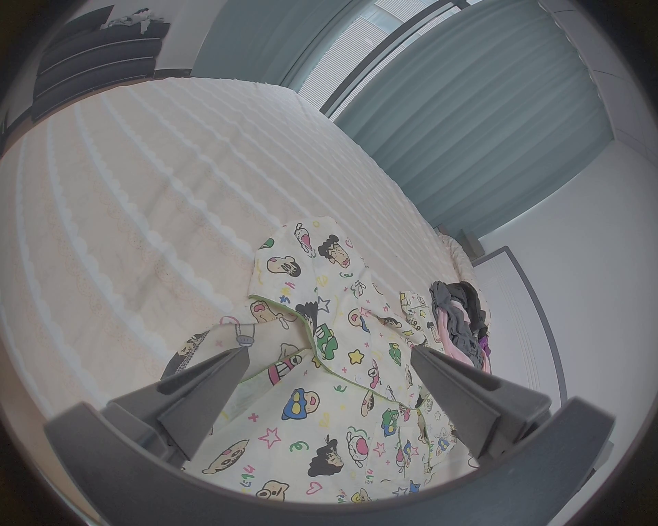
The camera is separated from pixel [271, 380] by 153 mm.
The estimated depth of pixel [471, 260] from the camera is 1338 mm.
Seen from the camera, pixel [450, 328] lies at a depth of 487 mm.
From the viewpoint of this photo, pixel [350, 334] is 255 mm away.
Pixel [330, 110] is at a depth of 1184 mm.
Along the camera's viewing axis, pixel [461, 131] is 925 mm out.
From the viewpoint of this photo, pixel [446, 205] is 1353 mm away.
